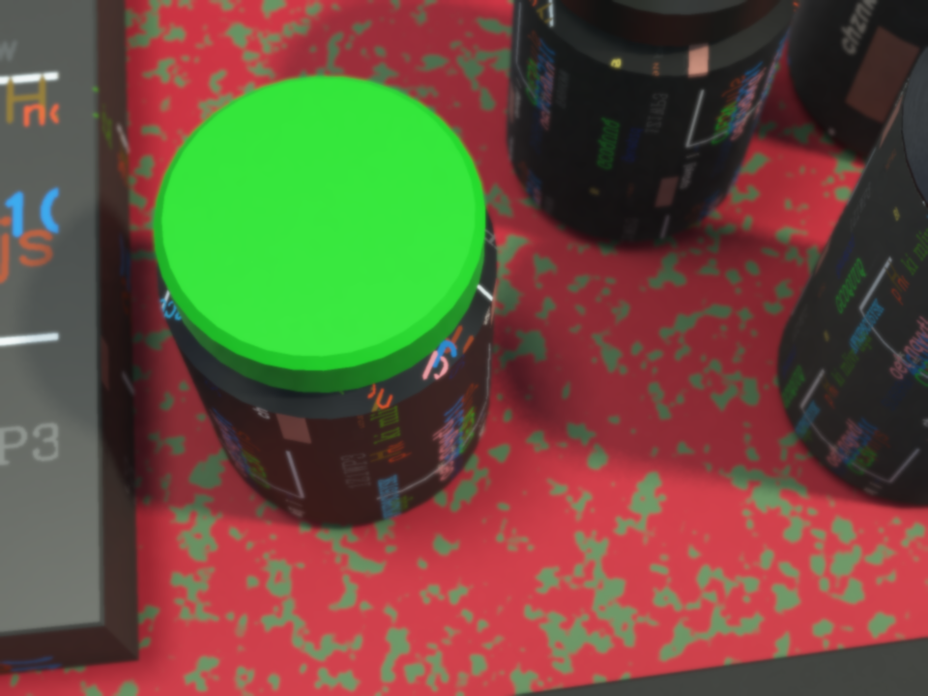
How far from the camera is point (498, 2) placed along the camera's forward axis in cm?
41.8

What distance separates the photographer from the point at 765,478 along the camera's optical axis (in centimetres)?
36.4

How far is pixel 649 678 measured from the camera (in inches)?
12.22

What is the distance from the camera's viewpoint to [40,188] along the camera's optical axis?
0.350m

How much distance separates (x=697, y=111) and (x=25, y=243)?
0.512 ft

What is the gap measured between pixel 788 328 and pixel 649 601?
7.4 centimetres

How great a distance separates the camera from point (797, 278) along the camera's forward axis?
1.263ft

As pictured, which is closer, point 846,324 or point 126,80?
point 846,324

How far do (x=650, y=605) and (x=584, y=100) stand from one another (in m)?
0.119

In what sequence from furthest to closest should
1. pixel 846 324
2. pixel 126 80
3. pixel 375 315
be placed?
1. pixel 126 80
2. pixel 846 324
3. pixel 375 315

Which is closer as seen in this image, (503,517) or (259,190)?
(259,190)

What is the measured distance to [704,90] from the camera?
319 mm

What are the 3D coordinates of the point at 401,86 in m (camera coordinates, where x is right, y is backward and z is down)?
(-0.017, -0.407, -0.071)

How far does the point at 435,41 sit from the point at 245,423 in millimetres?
154

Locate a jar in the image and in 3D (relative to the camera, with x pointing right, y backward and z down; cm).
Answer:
(332, 294), at (-2.4, -27.4, -1.0)

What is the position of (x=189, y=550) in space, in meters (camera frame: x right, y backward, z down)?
(-0.065, -0.356, 0.048)

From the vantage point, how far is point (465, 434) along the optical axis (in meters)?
0.337

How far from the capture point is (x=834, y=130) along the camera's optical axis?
39.4 centimetres
